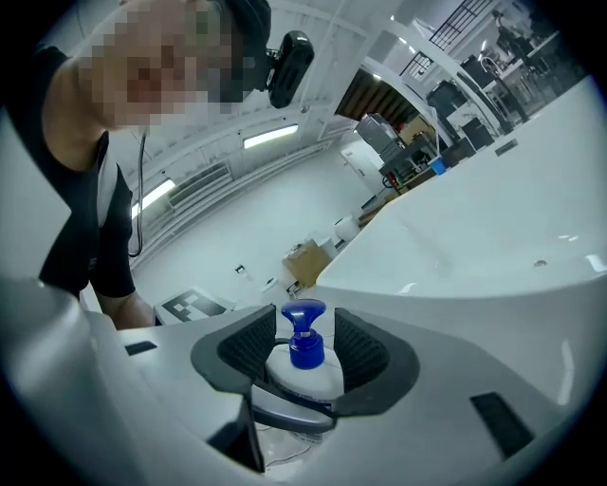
<question>Roughly how far is the surface at 338,161 from the surface at 308,188 in the actual scene, in feet? Just the number.</question>
<answer>5.3</answer>
<question>Give the depth of the surface at 198,128 relative to the camera. Use feet. Just the number.</question>
<answer>5.0</answer>
<question>Can you tell how far the surface at 212,186 is from the camera, in feet? Just the number.</question>
<answer>8.3</answer>
<question>What's the camera's distance to the surface at 308,188, in feet? Just the number.</question>
<answer>12.4</answer>
<question>the surface at 401,175 vs the surface at 280,193, which is further away</question>
<answer>surface at 280,193</answer>
<question>the depth at the surface at 338,161, in feet? Just the number.</question>
<answer>14.2</answer>
<question>Can you tell how far the surface at 340,219 is from the camera, in feet? Just the number.</question>
<answer>12.5</answer>
<question>How far is the surface at 280,193 away from the surface at 340,219, in feet? Just the number.</question>
<answer>5.7</answer>
